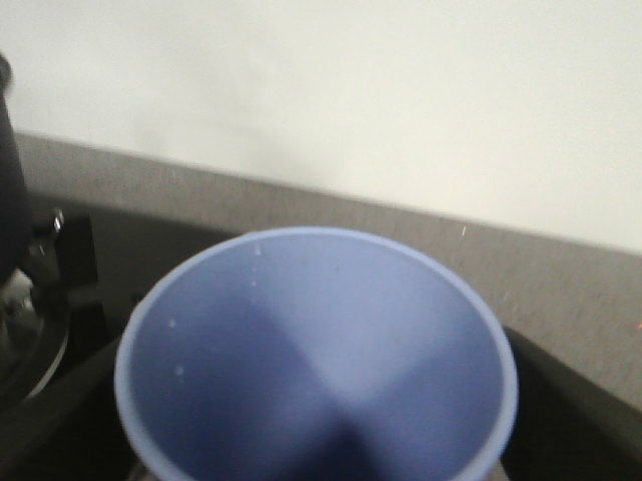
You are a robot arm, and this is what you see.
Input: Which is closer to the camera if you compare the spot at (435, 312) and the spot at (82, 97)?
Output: the spot at (435, 312)
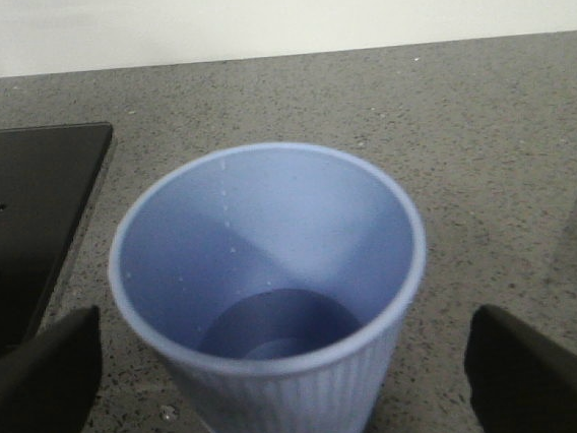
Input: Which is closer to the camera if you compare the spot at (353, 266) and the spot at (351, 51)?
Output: the spot at (353, 266)
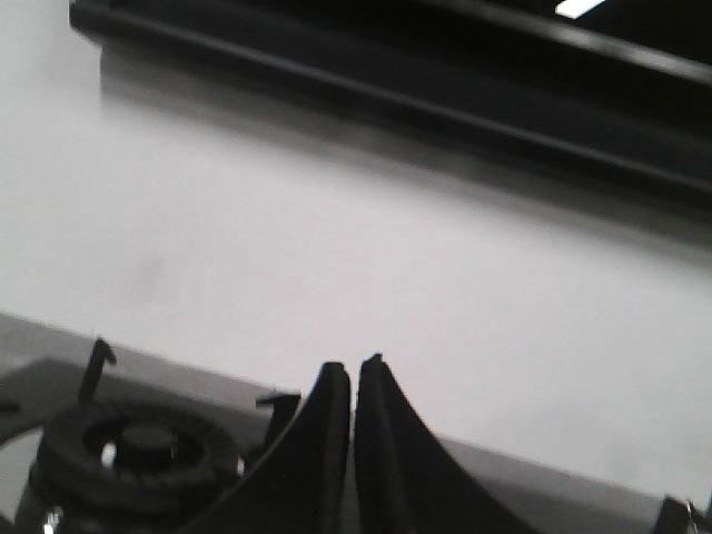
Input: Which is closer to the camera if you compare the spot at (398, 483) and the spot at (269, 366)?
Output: the spot at (398, 483)
